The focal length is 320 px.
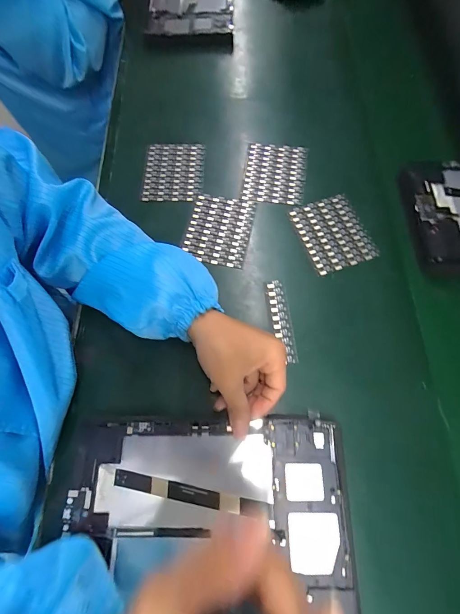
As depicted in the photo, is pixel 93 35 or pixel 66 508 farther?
pixel 93 35

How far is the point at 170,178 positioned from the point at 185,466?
368 mm

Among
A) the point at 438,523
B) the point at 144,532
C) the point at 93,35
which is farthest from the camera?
the point at 93,35

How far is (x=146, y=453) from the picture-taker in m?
0.302

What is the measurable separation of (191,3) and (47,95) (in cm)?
33.1

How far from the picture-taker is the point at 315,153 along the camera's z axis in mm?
1029

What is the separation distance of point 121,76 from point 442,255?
2.002 ft

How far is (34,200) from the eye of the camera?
306 mm

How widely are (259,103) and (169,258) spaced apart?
493 mm

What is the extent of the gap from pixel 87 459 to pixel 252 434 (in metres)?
0.156

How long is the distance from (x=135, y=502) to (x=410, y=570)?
0.266 metres

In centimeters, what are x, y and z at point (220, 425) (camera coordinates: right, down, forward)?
(-0.9, 11.3, 31.0)

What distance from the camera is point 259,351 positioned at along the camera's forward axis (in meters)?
0.292

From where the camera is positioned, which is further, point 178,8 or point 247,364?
point 178,8

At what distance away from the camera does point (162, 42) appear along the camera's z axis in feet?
1.928

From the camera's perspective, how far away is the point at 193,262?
1.119ft

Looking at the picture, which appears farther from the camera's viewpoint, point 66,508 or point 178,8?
point 178,8

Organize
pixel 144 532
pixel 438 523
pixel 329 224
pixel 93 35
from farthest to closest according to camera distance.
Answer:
pixel 93 35 → pixel 329 224 → pixel 438 523 → pixel 144 532

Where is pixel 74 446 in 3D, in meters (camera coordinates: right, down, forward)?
(-0.150, 0.134, 0.310)

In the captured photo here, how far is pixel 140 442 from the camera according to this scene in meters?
0.305

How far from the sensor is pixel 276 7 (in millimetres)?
702

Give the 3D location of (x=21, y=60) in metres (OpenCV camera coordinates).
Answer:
(-0.360, -0.425, 0.557)

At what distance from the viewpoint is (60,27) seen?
0.523 m
